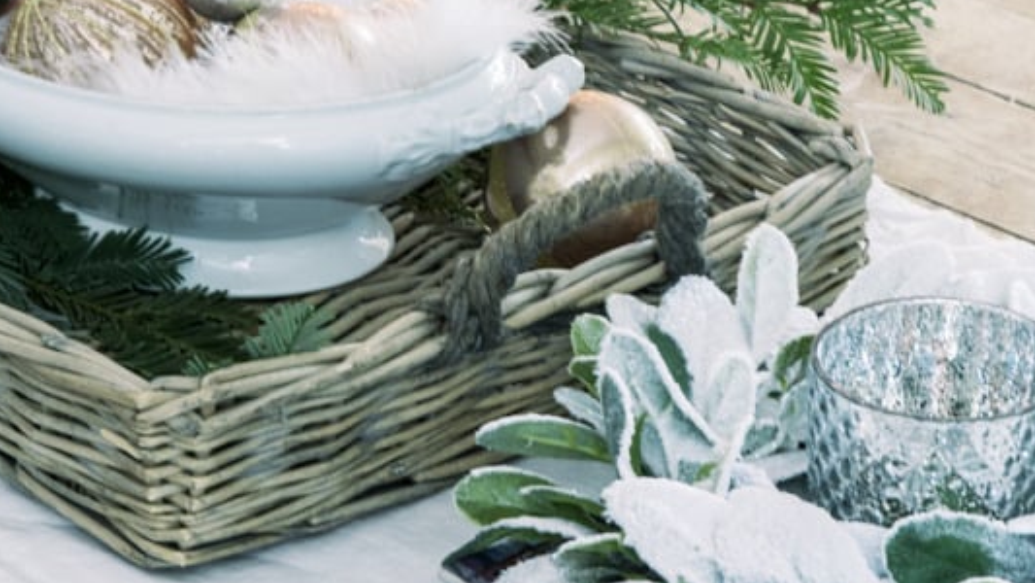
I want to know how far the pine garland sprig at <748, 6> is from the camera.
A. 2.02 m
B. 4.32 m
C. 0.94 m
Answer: A
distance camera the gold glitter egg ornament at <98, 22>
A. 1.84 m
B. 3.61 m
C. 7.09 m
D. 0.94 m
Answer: A
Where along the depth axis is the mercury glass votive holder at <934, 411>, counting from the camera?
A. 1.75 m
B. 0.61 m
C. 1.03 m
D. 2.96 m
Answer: A
